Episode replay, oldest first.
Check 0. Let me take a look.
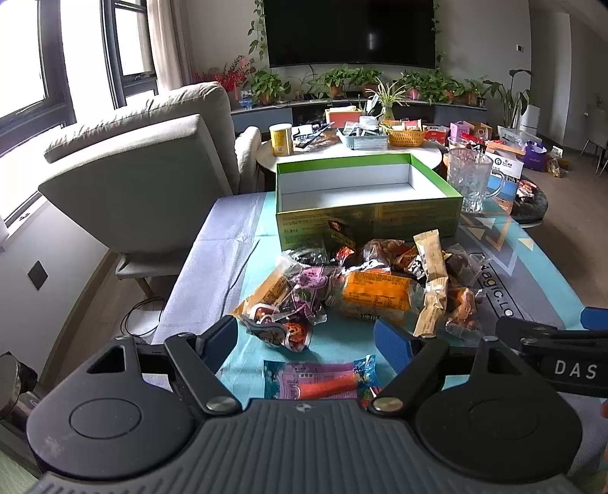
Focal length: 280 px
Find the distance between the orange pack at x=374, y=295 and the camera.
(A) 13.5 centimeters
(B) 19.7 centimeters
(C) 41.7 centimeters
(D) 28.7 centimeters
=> D
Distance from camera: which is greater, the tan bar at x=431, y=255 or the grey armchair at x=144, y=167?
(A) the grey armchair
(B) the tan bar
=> A
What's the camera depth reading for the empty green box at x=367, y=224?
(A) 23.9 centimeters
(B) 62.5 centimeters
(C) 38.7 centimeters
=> C
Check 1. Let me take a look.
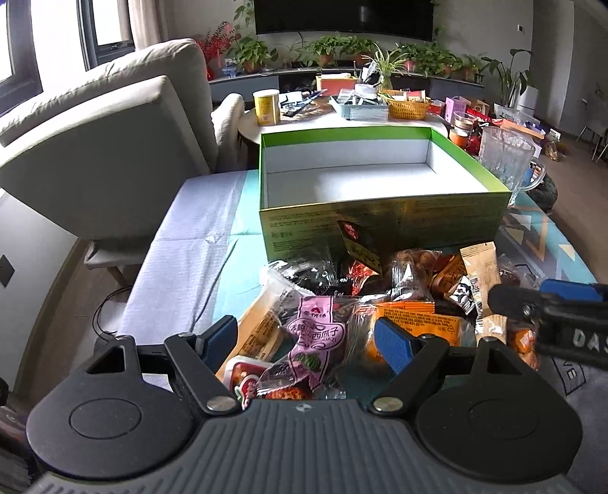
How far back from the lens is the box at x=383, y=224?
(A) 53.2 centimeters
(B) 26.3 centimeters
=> B
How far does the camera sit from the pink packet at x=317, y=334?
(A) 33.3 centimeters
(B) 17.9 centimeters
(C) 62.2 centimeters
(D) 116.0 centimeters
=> B
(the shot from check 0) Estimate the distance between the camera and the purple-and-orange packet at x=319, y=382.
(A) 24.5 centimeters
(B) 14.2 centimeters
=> A
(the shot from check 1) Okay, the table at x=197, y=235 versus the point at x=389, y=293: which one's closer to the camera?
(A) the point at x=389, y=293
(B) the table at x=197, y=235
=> A
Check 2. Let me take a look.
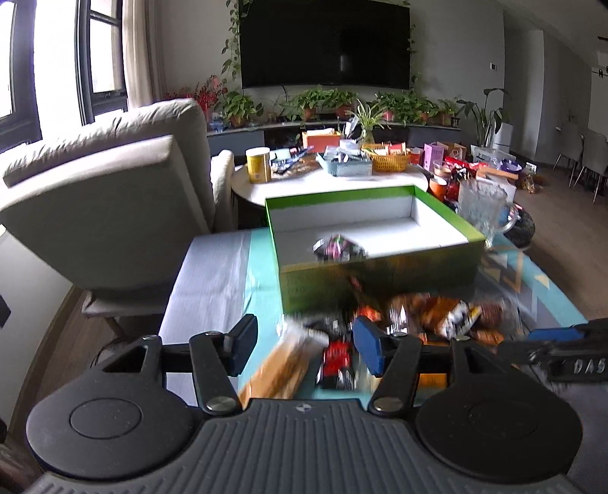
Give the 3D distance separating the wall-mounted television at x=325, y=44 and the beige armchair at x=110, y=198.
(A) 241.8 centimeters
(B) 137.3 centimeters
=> A
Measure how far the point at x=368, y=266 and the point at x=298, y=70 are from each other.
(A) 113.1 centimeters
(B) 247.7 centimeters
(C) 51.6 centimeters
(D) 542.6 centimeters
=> B
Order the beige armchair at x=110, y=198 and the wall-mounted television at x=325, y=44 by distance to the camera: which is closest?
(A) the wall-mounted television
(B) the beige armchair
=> B
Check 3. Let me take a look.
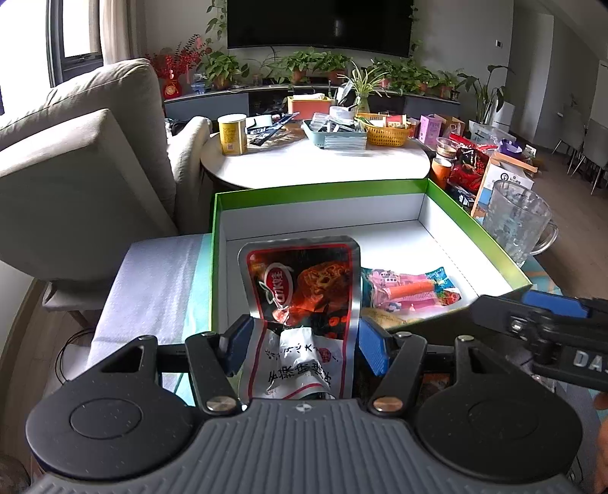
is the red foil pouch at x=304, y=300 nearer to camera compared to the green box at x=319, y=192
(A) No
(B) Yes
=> B
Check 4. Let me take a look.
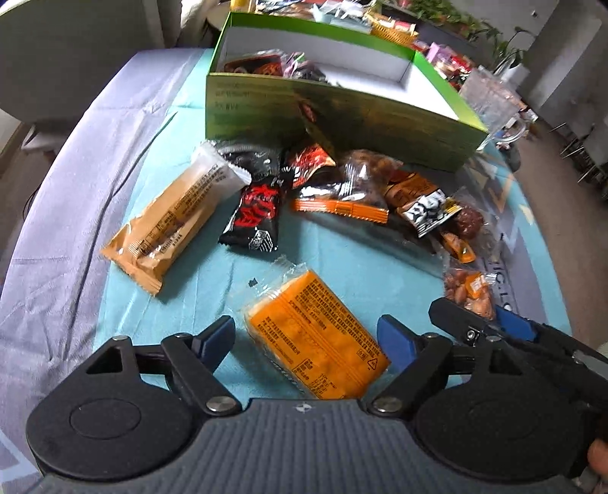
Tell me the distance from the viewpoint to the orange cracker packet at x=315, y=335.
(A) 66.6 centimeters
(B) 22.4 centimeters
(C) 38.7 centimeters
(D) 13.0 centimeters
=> D
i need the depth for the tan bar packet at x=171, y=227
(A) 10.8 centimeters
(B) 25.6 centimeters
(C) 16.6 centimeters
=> C
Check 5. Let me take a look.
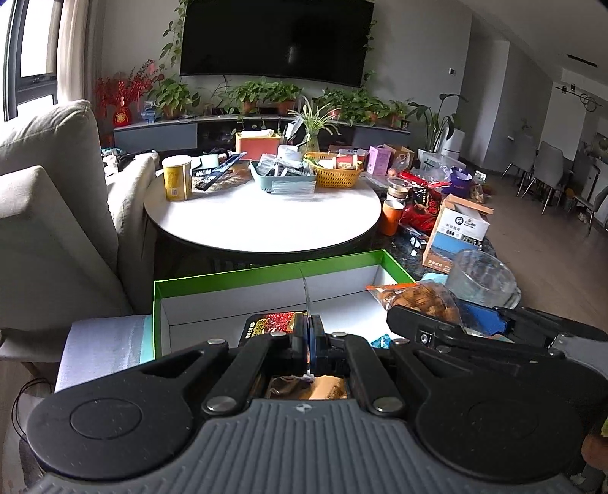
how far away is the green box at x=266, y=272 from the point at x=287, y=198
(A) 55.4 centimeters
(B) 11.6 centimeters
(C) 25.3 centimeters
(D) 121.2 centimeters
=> A
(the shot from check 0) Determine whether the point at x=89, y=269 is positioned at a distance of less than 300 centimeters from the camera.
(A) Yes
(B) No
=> A
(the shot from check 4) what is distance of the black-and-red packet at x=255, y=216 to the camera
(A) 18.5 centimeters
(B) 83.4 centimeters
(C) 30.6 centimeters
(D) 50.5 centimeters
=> A
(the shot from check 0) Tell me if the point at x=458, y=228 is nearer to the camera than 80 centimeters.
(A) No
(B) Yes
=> B
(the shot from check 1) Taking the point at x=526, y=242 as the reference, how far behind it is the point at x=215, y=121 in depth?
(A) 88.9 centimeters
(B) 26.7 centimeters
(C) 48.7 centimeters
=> C
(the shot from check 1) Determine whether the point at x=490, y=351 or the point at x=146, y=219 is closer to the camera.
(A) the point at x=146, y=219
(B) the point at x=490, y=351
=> B
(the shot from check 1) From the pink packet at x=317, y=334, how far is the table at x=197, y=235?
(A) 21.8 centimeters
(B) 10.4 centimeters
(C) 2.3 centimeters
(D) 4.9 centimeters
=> A
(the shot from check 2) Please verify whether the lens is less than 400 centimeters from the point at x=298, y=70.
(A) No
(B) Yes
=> B
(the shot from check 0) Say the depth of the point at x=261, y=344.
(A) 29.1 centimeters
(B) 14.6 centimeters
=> A
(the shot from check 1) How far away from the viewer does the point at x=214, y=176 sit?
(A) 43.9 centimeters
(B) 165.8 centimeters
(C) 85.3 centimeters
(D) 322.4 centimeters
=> A
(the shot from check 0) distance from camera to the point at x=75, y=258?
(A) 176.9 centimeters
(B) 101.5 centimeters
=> B
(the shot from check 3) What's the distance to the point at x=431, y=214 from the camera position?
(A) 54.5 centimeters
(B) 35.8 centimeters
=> B
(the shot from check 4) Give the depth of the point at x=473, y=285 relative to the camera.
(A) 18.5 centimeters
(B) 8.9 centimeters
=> A
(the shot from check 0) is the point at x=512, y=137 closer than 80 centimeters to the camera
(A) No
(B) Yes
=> A
